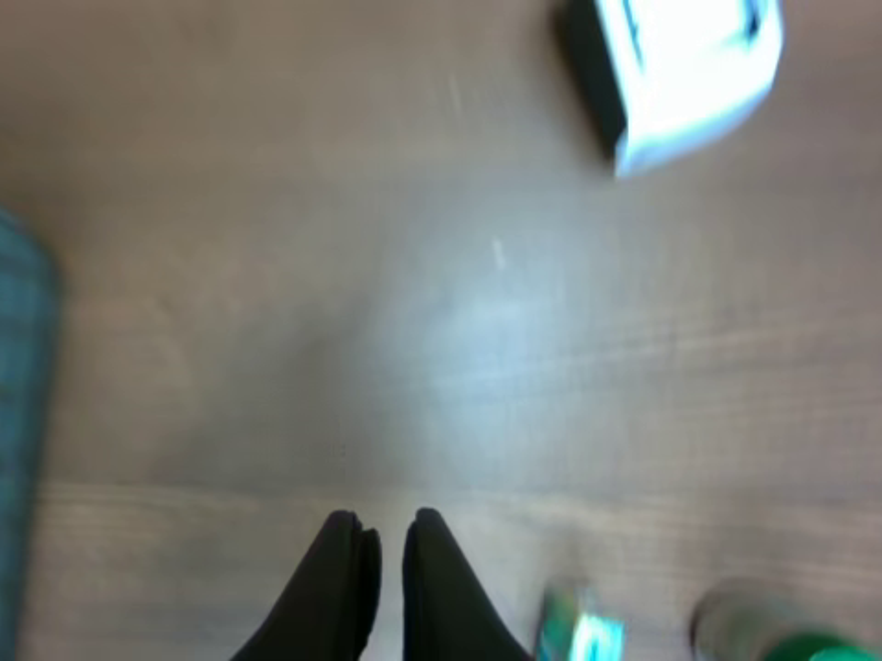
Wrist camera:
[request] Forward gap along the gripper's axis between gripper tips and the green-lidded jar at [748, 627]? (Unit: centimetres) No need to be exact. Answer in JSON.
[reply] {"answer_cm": 15}
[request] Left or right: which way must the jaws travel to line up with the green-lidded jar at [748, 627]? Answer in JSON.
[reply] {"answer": "right"}
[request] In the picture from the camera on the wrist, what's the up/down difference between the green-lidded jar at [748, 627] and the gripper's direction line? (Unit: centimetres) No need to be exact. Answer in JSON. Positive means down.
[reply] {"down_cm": 21}
